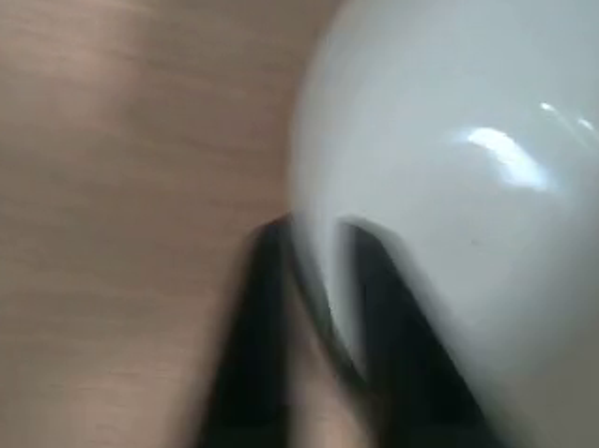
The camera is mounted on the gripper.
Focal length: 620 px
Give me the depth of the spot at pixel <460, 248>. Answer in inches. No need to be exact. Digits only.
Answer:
7
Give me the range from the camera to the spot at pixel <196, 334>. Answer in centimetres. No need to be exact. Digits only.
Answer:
17
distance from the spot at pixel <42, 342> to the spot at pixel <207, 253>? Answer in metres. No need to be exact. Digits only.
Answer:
0.05
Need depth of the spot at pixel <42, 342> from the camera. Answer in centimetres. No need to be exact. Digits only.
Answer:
16
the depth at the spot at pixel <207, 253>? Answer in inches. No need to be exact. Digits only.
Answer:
7
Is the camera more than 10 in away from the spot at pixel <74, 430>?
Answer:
no
